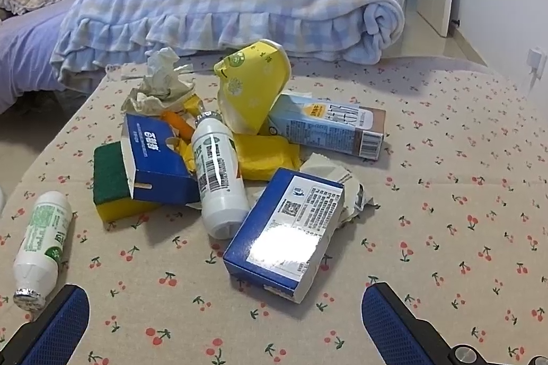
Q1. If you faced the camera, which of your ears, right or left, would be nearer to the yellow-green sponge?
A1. right

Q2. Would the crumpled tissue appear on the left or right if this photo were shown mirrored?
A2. right

